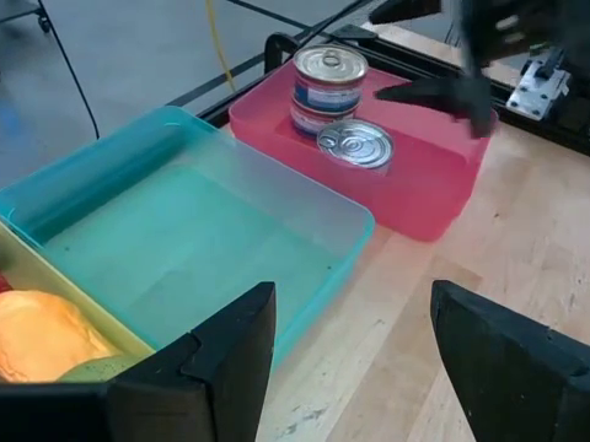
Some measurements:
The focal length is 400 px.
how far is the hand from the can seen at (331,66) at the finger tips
39.7 centimetres

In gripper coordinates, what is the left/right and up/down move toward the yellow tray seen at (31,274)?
Left 21.7 centimetres, down 7.5 centimetres

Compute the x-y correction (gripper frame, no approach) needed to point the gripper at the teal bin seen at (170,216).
Left 15.5 centimetres, down 7.0 centimetres

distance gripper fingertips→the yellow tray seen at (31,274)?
27.9 centimetres

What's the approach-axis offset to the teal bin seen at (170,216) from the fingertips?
27.4 centimetres

